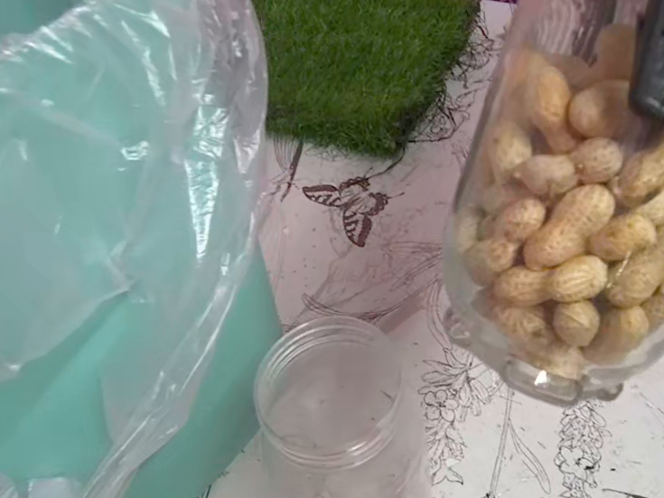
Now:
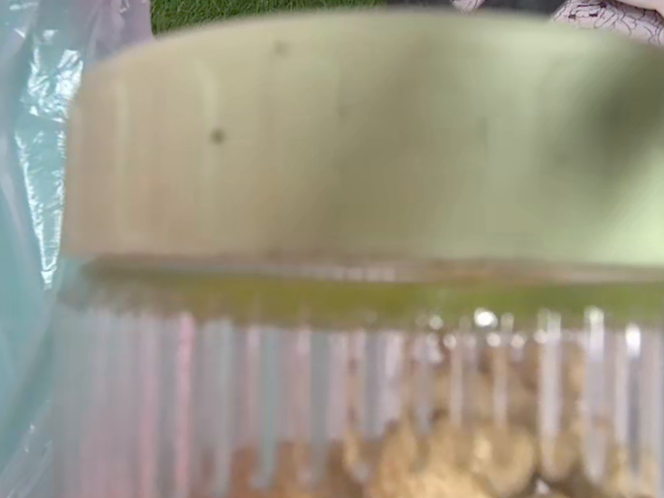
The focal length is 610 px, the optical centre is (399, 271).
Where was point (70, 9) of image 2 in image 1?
[221, 81]
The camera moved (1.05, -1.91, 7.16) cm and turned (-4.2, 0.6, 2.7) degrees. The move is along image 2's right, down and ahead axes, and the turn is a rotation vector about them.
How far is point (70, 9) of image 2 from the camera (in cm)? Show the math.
Same point in image 1: (221, 81)
Lens distortion: small, but non-square pixels can throw off triangulation
Estimated depth ≈ 15.7 cm
